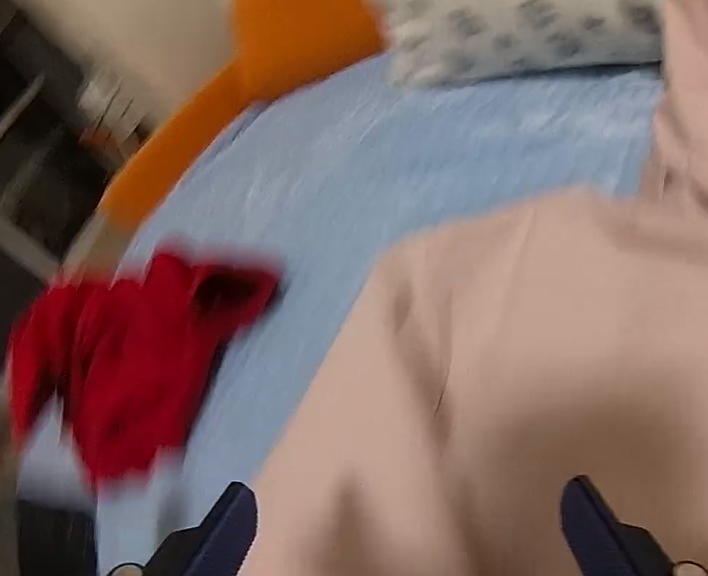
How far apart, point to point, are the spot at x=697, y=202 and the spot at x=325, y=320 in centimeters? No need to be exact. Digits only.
27
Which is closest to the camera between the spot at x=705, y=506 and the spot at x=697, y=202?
spot at x=705, y=506
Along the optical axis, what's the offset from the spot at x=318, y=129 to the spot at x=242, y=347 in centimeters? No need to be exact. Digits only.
-23
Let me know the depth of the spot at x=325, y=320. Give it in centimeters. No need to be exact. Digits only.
34
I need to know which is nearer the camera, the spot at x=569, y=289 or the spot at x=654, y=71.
spot at x=569, y=289
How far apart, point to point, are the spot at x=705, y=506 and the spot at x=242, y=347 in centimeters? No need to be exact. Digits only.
37
